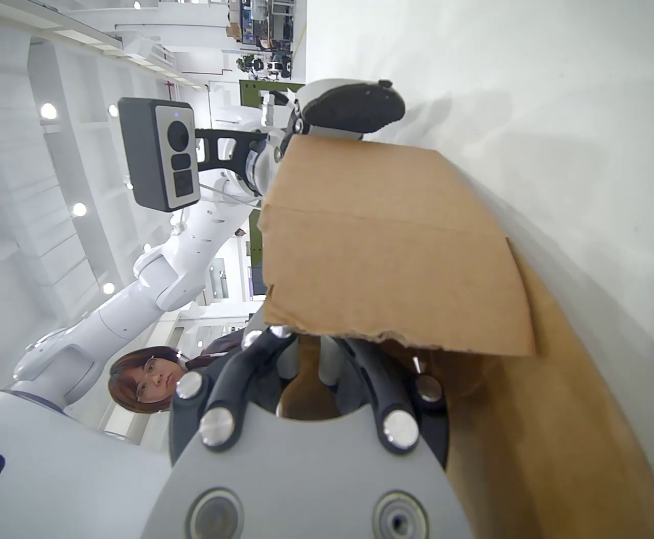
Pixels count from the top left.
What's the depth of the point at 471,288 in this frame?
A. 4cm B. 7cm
B.
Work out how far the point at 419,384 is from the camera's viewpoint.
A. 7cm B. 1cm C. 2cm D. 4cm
A.
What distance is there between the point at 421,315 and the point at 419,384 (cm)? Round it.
2cm.
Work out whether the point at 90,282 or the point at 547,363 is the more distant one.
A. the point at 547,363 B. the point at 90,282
B.
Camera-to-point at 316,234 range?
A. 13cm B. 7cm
B.
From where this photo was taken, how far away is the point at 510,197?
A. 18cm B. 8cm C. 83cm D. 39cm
B.
